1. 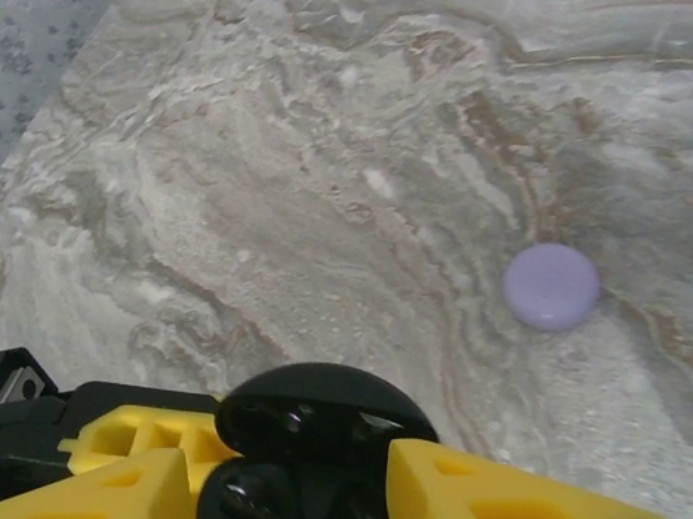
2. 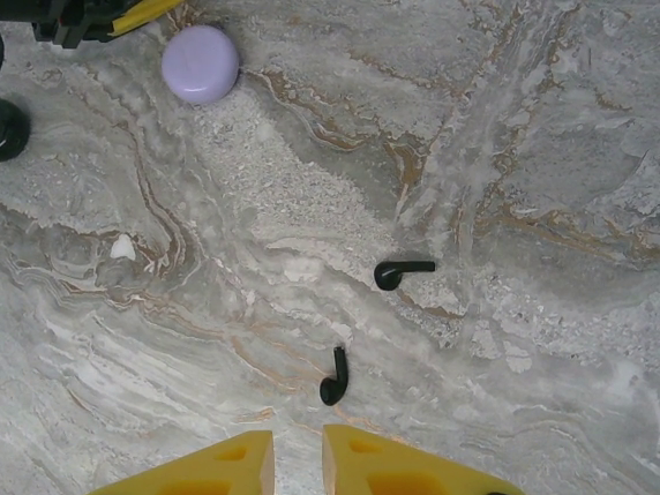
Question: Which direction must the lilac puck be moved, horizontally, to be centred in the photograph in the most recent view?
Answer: right

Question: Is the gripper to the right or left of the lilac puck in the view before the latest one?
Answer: left

